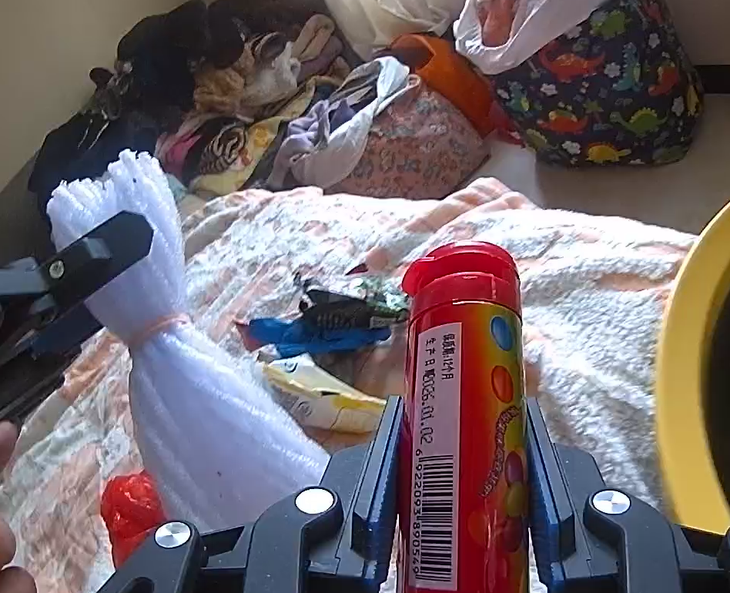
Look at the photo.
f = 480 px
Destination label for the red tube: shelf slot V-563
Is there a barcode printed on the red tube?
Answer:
Yes, there is.
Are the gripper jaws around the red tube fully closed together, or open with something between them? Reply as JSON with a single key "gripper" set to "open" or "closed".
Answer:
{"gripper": "open"}
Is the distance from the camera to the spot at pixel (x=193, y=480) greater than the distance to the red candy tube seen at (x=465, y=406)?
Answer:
Yes.
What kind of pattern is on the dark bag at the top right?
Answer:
Colourful dinosaurs
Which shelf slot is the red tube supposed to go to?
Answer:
The red tube should go to shelf slot V-563.
